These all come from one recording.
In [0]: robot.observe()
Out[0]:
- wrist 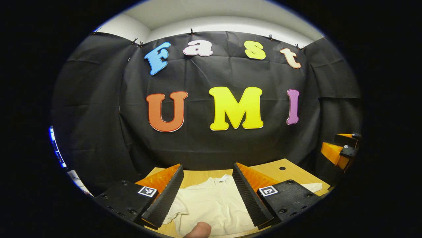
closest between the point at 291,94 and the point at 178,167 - The point at 178,167.
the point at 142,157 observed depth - 689 mm.
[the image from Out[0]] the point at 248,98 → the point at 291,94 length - 394 mm.
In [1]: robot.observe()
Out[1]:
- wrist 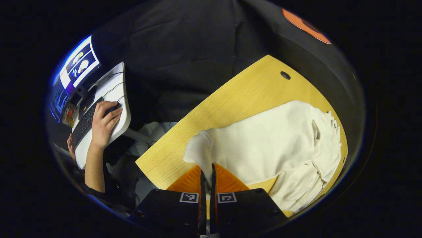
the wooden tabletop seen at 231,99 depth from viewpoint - 266 mm.
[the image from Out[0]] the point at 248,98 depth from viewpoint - 602 mm.
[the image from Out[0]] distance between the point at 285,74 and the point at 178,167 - 928 mm.
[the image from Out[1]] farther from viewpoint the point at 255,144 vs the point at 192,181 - The point at 255,144.
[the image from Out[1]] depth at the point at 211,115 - 247 mm.
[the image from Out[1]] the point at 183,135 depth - 228 mm.
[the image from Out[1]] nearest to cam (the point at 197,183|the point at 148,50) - The point at 197,183.
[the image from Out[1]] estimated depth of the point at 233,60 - 610 mm.
